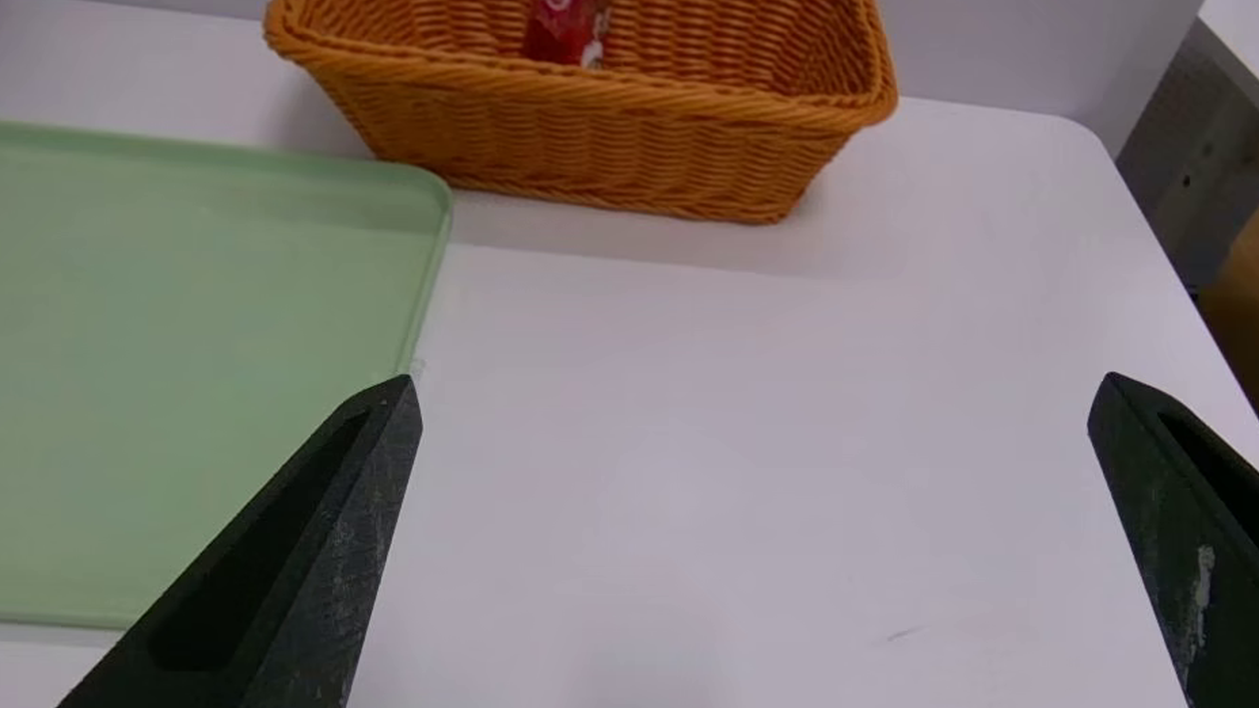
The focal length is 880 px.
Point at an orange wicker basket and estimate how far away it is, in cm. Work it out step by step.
Pixel: (696, 132)
Edges: (322, 85), (894, 85)
Apparent span = 894 - 322 = 572 px
Physical span: about 26.5 cm
Distance from the camera = focal length * physical span / apparent span = 880 * 26.5 / 572 = 40.8 cm
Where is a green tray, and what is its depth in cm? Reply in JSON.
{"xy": [105, 304], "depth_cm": 37.5}
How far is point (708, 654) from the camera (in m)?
0.31
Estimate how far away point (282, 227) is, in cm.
42.1
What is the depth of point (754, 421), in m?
0.38
